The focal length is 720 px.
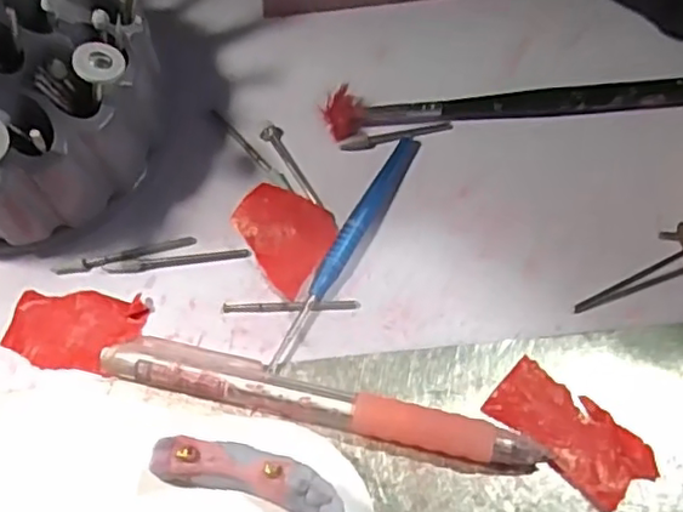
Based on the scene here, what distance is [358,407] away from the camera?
0.211 meters

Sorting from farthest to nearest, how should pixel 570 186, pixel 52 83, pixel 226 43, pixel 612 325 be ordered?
pixel 226 43 → pixel 570 186 → pixel 612 325 → pixel 52 83

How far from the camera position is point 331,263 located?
0.237 meters

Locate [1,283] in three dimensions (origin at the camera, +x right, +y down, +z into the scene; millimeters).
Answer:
(-116, 9, 246)

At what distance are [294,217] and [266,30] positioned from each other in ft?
0.287

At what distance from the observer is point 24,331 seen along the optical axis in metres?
0.237

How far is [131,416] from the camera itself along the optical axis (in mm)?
220

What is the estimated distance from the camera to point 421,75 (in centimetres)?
27.3

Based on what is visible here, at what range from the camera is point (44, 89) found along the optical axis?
207 millimetres

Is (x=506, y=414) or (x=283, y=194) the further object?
(x=283, y=194)

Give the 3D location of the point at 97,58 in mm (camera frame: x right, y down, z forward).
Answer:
(-69, -56, 204)

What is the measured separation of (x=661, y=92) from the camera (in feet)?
0.856

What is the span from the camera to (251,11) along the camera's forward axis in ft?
0.959

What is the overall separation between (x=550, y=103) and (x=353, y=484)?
152 mm

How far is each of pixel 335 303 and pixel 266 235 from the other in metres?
0.034

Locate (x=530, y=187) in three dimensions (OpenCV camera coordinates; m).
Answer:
(0.067, -0.024, 0.255)

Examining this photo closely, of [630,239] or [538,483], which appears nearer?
[538,483]

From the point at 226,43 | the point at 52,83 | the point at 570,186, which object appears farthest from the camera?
the point at 226,43

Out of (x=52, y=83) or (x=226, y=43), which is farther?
(x=226, y=43)

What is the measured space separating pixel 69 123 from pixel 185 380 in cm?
8.4

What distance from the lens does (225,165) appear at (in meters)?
0.262

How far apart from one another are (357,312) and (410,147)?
65 mm

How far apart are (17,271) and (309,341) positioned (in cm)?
10.4
